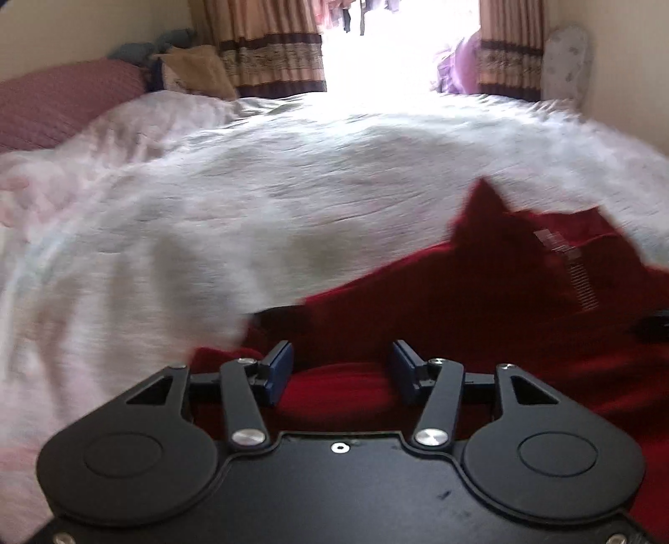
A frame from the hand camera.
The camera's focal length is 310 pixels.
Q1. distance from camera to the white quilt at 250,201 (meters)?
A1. 0.293

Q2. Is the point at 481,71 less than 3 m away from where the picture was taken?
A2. Yes.

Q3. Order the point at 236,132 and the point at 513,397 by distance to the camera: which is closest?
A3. point at 513,397

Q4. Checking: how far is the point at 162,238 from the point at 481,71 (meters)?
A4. 2.075

